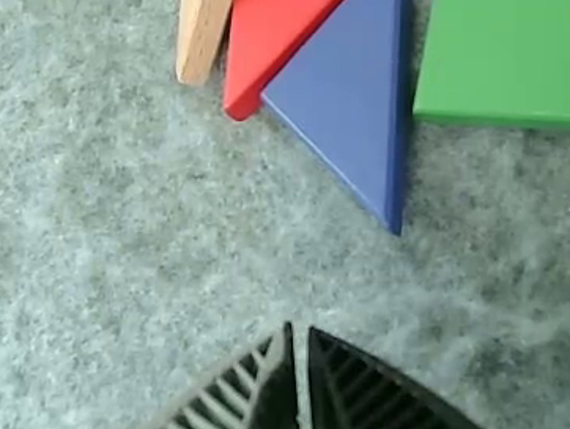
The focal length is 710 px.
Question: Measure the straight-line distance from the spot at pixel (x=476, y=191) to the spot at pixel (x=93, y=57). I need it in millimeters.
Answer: 113 mm

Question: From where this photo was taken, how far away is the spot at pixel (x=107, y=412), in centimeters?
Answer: 17.6 cm

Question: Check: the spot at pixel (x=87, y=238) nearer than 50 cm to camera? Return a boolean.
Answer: true

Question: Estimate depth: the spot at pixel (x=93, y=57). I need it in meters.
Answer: 0.201 m

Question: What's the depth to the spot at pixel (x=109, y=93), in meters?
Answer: 0.196 m

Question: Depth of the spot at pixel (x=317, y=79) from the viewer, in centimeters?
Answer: 16.0 cm

